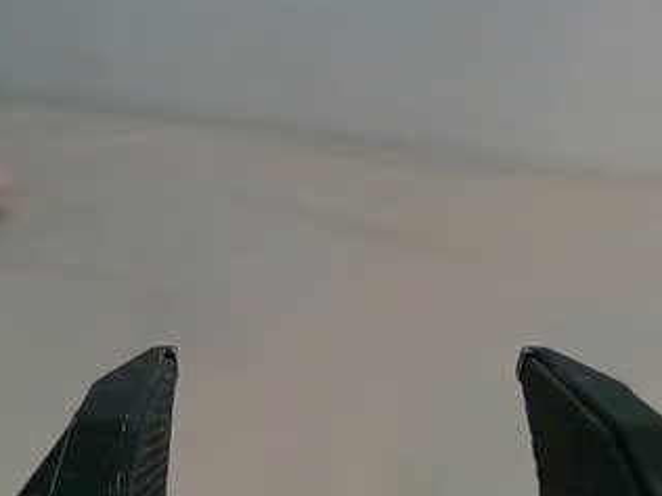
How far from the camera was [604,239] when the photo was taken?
2.756 ft

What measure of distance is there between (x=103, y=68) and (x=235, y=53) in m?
0.145

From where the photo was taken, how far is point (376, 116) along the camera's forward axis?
934 mm

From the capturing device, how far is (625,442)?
0.278ft

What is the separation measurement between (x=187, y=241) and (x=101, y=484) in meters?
0.695

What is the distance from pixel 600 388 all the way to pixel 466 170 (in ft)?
2.748

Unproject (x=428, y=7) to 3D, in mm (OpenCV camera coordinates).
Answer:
(98, -244, 878)

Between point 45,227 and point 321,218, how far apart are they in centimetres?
25.6

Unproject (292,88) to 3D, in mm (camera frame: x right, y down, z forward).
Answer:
(-42, -171, 920)

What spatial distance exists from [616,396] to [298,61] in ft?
2.759

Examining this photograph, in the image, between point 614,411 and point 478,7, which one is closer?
point 614,411

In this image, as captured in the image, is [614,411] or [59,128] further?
[59,128]

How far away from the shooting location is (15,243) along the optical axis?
28.63 inches

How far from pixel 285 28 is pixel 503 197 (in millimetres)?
284

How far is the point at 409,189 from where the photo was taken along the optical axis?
34.31 inches

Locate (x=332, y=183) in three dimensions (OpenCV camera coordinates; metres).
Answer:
(0.000, -0.065, 0.864)

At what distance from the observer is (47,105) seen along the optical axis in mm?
926

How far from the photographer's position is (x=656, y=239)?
85.0cm

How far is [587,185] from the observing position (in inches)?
36.45

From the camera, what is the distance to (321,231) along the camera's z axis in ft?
2.616
